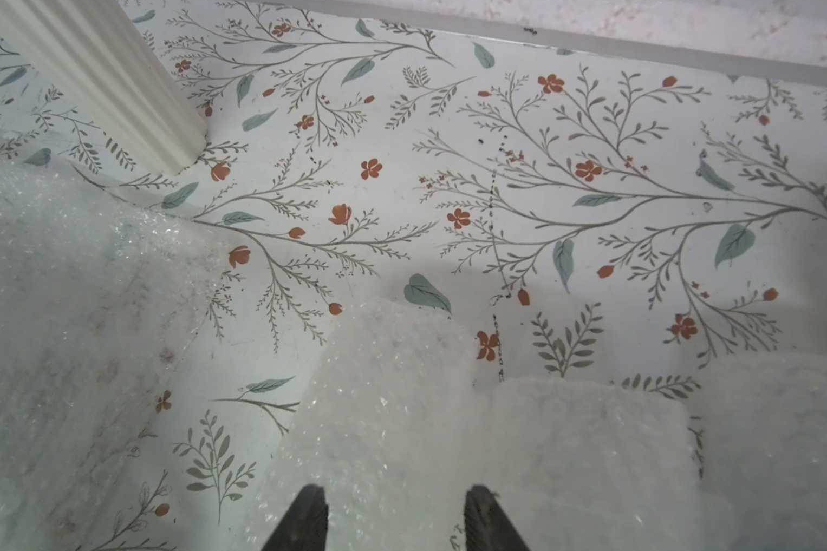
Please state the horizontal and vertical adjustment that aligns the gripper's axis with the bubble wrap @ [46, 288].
25.0 cm to the left, 2.0 cm down

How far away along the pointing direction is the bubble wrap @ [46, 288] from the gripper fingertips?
roughly 17.1 cm

